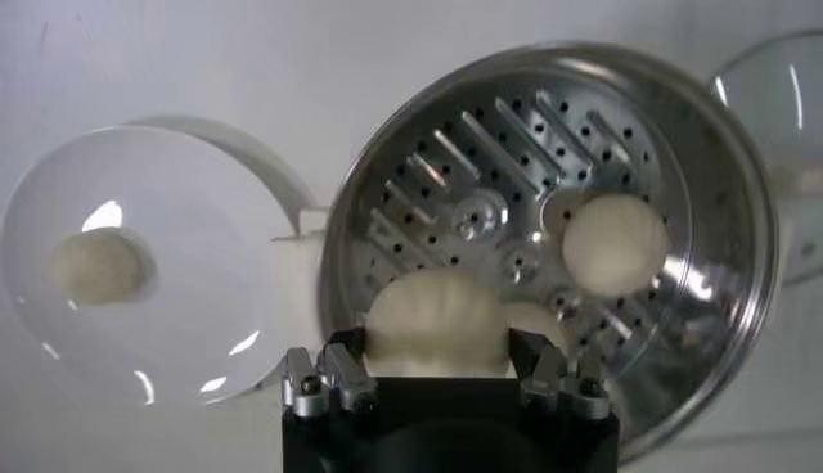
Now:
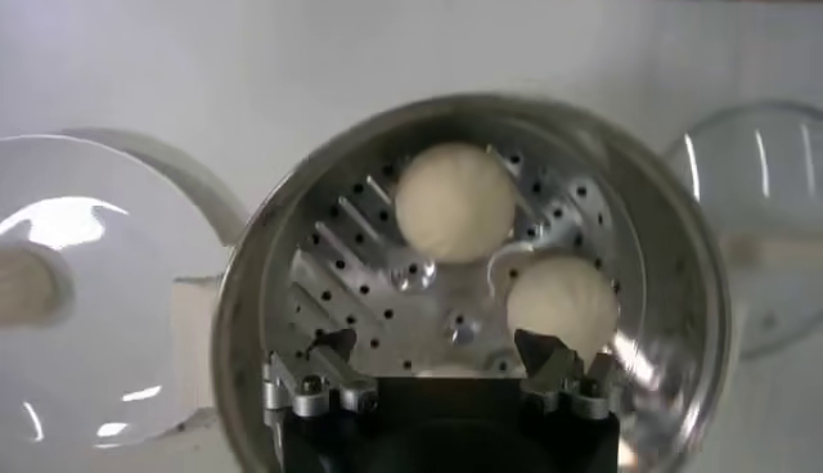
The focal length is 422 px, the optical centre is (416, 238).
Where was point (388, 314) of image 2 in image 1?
[455, 260]
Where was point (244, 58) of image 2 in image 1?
[290, 35]
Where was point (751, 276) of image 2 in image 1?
[789, 207]
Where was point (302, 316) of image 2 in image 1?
[377, 269]
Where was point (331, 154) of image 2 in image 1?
[410, 114]
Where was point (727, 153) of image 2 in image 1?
[762, 86]
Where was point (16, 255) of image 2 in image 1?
[103, 240]
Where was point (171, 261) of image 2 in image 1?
[239, 233]
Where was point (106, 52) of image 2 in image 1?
[162, 42]
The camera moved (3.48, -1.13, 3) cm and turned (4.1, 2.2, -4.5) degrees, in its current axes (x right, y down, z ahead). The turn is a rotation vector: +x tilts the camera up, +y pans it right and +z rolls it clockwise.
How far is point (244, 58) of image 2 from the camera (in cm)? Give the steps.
Match in image 1: (290, 35)
Lens distortion: small
Corrected for the turn = (290, 35) rotated by (-4.1, -2.2, 4.5) degrees = (291, 59)
Disparity in x = 291 − 244 = 47 px
Pixels from centre = 291 − 416 = -125 px
Depth = (focal length × move right − pixels from centre × move ahead) / disparity = (422 × 3.48 − (-125) × 3) / 47 = (1468.56 − (-375)) / 47 = 1843.56 / 47 = 39.2 cm
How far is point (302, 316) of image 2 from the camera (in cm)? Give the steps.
Match in image 1: (377, 269)
Lens distortion: small
Corrected for the turn = (377, 269) rotated by (-4.1, -2.2, 4.5) degrees = (357, 296)
Disparity in x = 357 − 302 = 55 px
Pixels from centre = 357 − 416 = -59 px
Depth = (focal length × move right − pixels from centre × move ahead) / disparity = (422 × 3.48 − (-59) × 3) / 55 = (1468.56 − (-177)) / 55 = 1645.56 / 55 = 29.9 cm
